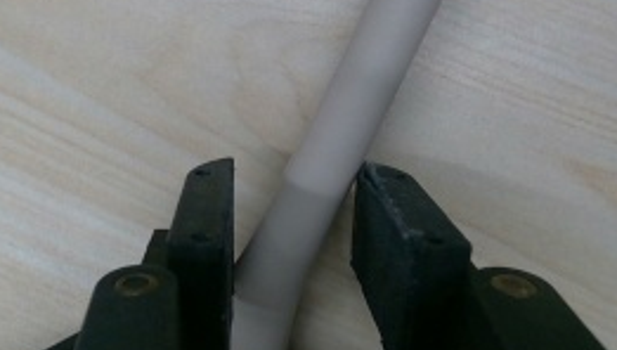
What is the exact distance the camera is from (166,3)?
0.118 metres

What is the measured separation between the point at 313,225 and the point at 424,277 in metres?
0.025

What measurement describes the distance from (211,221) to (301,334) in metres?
0.055

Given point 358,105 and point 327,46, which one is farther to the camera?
point 327,46

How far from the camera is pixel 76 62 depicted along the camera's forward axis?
11.6 centimetres

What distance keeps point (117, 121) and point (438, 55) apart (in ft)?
0.249

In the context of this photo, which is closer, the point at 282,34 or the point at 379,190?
the point at 379,190

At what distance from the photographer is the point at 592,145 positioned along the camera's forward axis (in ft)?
0.401

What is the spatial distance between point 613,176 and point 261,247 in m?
0.083

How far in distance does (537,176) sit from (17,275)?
0.403 ft

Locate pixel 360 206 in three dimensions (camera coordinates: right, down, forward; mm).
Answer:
(9, 6, 93)

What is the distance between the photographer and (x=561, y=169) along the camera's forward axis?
0.122 meters

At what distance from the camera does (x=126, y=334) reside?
57mm

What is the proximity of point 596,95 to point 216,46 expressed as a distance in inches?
3.42

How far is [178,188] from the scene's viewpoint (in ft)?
0.385

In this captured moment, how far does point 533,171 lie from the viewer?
0.122 metres

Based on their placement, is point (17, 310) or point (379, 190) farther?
point (17, 310)

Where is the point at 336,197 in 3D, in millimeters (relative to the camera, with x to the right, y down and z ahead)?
(5, 4, 94)

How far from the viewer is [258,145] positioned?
118 millimetres

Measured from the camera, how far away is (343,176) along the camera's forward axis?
94mm

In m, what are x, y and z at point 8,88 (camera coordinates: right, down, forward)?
(-0.072, -0.021, 0.115)
